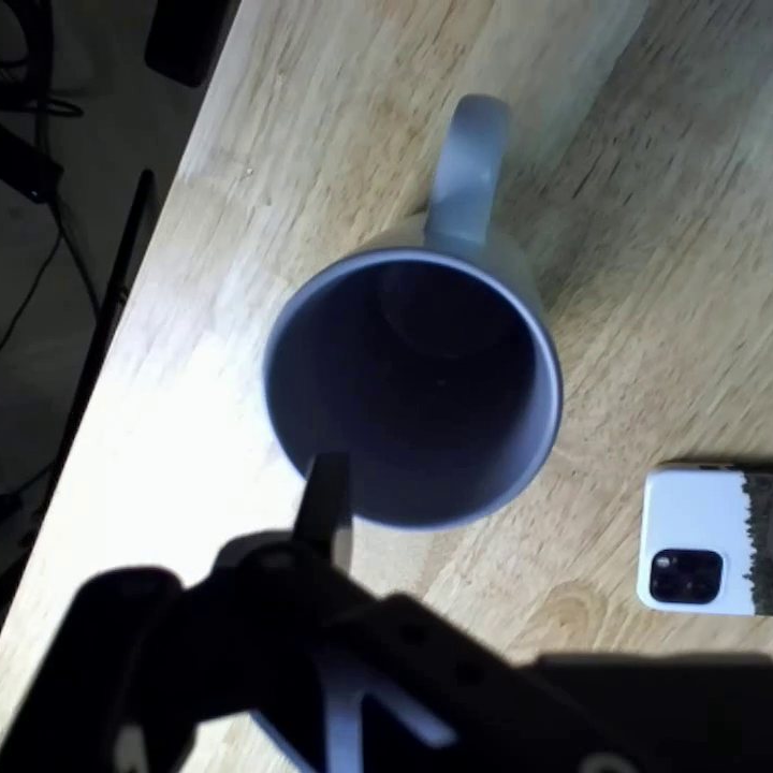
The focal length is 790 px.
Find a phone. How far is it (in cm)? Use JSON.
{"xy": [709, 570], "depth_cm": 36.0}
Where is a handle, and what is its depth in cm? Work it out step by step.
Position in the image: (480, 127)
Opposite edges: (438, 163), (497, 176)
Apparent size = sqrt((497 - 438)^2 + (176 - 163)^2) = 60 px
Physical size ≈ 1.7 cm
Distance = focal length * physical size / apparent size = 790 * 1.7 / 60 = 22.4 cm
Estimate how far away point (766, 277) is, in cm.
31.8
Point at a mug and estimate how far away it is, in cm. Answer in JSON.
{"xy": [412, 379], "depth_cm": 32.1}
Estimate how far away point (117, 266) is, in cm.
95.1
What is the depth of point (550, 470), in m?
0.362
